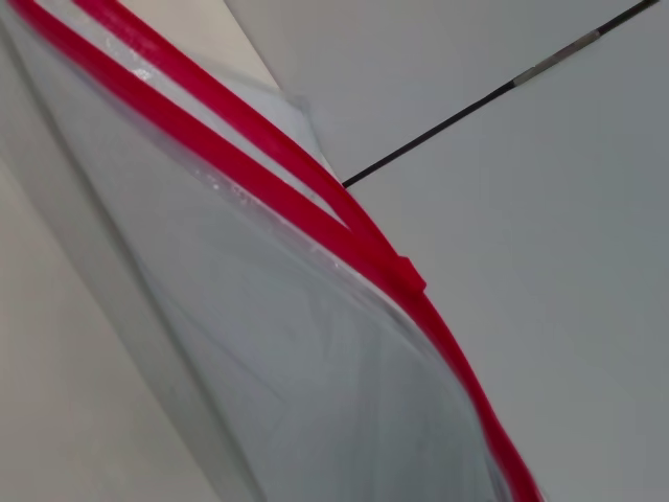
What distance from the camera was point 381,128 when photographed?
1.236 feet

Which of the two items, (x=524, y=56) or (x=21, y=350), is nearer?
(x=21, y=350)

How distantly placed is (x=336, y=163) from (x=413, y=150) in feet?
0.17

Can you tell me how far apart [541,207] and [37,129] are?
0.840 feet

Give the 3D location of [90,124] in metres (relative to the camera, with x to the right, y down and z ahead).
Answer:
(-0.099, -0.050, 0.253)

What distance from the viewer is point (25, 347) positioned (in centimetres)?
20.0

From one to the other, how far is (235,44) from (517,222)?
0.19m

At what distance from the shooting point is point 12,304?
0.20 metres

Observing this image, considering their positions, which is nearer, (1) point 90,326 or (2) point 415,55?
(1) point 90,326

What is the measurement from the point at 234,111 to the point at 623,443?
30.9 centimetres

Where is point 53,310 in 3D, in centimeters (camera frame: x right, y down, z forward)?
(-9.5, 1.9, 21.2)

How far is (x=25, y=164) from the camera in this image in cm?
22.6

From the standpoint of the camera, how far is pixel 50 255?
219 mm

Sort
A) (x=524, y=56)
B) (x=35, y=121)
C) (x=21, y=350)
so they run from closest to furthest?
(x=21, y=350) → (x=35, y=121) → (x=524, y=56)

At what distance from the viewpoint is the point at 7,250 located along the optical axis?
209 millimetres

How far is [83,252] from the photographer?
22.8 cm

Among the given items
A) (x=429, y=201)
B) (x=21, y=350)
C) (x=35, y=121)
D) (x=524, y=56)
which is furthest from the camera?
(x=429, y=201)

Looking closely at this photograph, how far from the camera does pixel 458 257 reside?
39.3 cm

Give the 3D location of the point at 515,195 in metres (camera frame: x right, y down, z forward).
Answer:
(0.099, -0.033, 0.360)

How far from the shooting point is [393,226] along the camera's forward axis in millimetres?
402

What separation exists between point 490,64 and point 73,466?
10.55 inches

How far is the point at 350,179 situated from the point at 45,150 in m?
0.20

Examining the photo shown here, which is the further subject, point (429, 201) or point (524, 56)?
point (429, 201)
